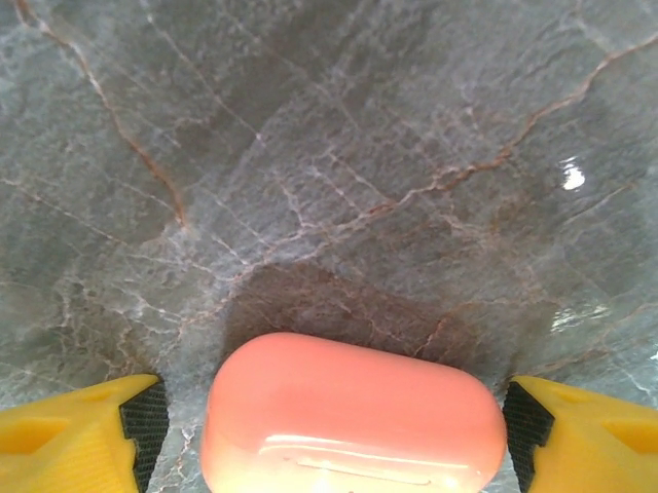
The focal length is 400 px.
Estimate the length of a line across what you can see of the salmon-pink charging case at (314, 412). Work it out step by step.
True size ~ 5.8 cm
Edge pixels: (207, 412), (501, 412)
Apparent size = 501 - 207 = 294 px
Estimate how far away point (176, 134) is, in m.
0.062
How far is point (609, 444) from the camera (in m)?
0.062
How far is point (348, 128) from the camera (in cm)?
6.2
